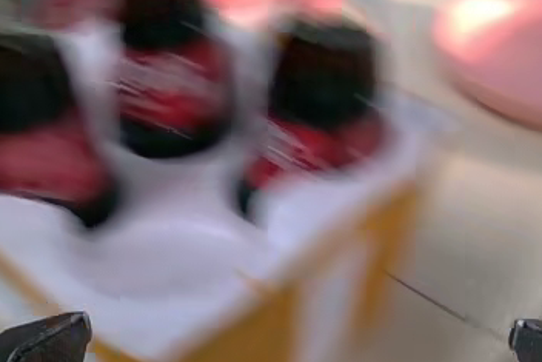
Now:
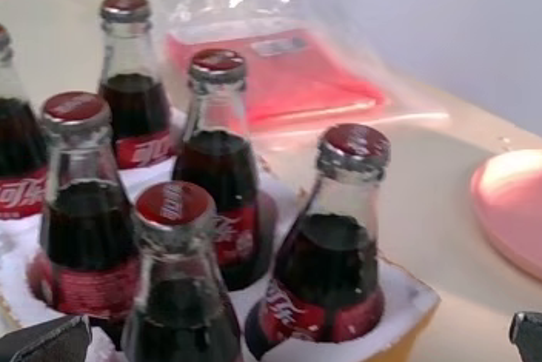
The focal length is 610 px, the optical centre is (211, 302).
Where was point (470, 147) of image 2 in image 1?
[421, 7]
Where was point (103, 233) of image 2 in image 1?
[39, 81]
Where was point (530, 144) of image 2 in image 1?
out of view
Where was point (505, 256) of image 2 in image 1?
[485, 104]
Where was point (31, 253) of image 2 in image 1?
out of view
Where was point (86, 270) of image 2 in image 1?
[25, 134]
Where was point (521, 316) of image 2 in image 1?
on the gripper
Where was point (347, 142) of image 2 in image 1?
out of view
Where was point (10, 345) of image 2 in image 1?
on the gripper
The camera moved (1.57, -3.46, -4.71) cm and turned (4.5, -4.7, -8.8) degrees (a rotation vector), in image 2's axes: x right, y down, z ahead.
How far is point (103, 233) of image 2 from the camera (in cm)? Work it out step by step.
In image 1: (39, 81)
Lens distortion: small
Corrected for the turn = (39, 81) rotated by (-4.5, 4.7, 8.8) degrees = (126, 118)
Shift in y = 118 - 233 = -115 px
Pixels from centre = 118 - 302 = -184 px
Depth = (focal length · move down - pixels from centre · move ahead) / shift = (610 · (-3.46) - (-184) · (-4.71)) / (-115) = (-2110.6 - 866.64) / (-115) = -2977.24 / (-115) = 25.9 cm
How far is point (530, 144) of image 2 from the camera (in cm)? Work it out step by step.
In image 1: out of view, so can't triangulate
Estimated depth ≈ 58.6 cm
